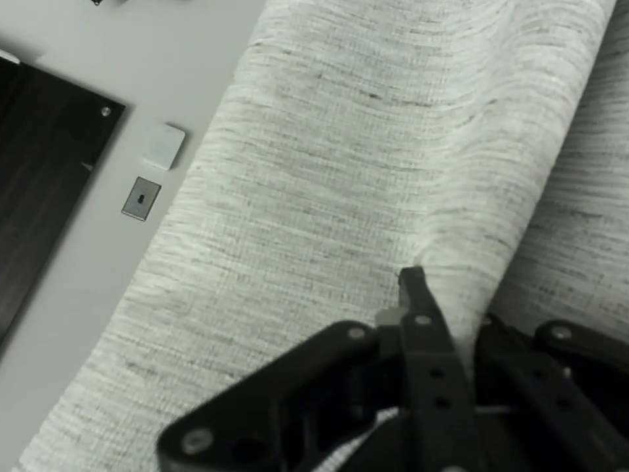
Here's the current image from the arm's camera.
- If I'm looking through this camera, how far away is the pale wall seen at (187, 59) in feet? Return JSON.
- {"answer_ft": 4.8}
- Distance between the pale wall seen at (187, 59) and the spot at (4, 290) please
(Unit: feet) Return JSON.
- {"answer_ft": 2.7}
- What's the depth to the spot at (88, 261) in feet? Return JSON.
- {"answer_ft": 4.4}
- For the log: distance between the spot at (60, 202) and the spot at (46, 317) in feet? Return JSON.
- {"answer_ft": 1.0}
